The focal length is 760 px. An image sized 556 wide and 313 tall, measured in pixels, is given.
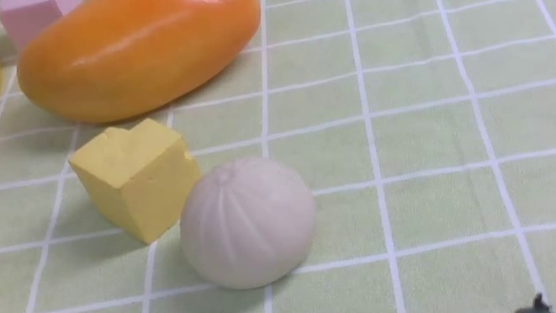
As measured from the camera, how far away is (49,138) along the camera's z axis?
1.296ft

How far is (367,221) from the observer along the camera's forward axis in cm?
30.3

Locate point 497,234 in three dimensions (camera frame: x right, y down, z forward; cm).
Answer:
(8.3, 2.9, 28.3)

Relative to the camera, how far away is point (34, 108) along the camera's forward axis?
0.419 m

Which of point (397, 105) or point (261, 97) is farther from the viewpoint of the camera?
point (261, 97)

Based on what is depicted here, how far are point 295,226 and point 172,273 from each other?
0.200 ft

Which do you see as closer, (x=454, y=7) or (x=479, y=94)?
(x=479, y=94)

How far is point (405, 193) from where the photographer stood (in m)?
0.309

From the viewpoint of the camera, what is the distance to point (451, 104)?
0.343m

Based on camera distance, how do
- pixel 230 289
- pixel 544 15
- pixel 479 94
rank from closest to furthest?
pixel 230 289, pixel 479 94, pixel 544 15

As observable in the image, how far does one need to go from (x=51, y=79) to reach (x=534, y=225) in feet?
0.751

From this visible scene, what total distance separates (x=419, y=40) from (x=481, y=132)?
0.080 meters

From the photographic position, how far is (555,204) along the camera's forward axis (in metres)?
0.287

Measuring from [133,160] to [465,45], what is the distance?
0.569 ft

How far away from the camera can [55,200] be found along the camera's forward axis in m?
0.357

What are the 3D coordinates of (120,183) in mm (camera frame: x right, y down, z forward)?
(-61, 11, 300)

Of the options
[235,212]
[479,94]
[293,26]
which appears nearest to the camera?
[235,212]

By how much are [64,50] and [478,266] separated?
21.6 centimetres

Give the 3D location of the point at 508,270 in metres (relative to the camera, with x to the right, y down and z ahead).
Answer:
(0.083, 0.041, 0.270)

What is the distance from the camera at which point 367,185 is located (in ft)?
1.042

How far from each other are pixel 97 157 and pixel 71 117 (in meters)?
0.076

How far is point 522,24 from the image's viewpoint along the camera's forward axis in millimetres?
375

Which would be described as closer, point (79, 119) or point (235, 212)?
point (235, 212)
